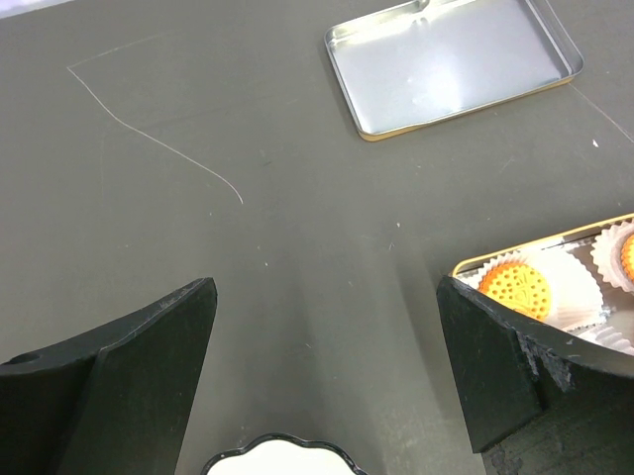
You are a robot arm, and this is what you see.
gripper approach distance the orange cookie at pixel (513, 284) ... 0.058 m.
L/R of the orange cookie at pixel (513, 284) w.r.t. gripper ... Right.
